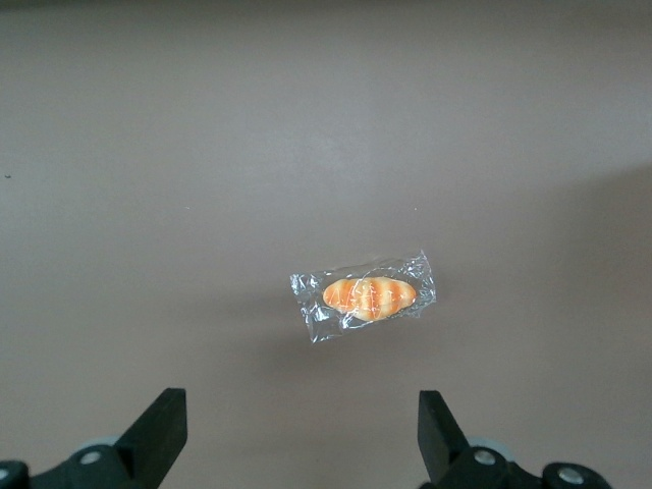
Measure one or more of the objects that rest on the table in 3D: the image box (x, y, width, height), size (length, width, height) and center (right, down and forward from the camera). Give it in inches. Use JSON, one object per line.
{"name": "plastic wrapped bread", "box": [290, 252, 146, 90], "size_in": [8.0, 4.0, 1.2], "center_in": [2.3, 3.0, 22.7]}

